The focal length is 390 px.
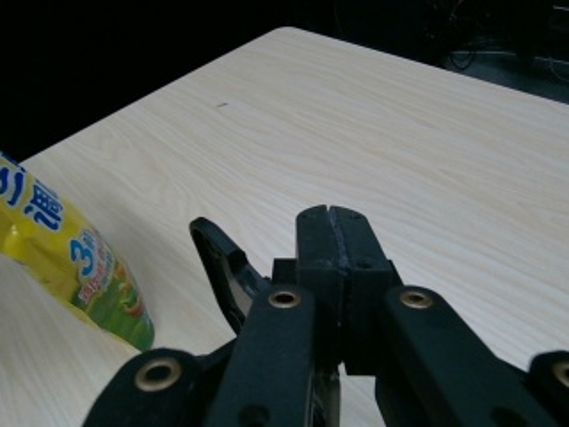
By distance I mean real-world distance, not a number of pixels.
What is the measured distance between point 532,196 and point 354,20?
132.2cm

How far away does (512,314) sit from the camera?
10.00 inches

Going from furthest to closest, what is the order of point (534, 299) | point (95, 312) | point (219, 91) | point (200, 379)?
1. point (219, 91)
2. point (534, 299)
3. point (95, 312)
4. point (200, 379)

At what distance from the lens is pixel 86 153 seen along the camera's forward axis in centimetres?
44.6

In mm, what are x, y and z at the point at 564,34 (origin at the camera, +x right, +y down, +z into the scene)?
(1228, -784, 1649)

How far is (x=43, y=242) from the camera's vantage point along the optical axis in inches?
7.52

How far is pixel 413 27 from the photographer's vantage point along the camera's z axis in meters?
1.405

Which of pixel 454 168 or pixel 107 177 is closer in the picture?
pixel 454 168

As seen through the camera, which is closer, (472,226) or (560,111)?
(472,226)

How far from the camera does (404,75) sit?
475 mm

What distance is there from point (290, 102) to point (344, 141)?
0.103 metres

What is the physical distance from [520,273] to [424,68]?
1.013 feet

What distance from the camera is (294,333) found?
2.48 inches

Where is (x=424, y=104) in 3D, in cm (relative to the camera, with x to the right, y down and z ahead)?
(15.7, -12.3, 42.9)

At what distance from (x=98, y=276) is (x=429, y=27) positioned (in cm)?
165.3

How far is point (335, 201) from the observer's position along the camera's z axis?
34.5 centimetres

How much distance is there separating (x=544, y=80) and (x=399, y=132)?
1.443m

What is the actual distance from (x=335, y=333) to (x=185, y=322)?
0.729 ft

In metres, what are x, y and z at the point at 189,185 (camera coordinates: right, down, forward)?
(-0.094, -0.027, 0.385)

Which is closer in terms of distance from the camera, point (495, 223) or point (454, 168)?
point (495, 223)

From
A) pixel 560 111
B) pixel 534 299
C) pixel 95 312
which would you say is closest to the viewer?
pixel 95 312

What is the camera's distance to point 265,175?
1.248 feet

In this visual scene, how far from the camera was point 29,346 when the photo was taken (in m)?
0.286
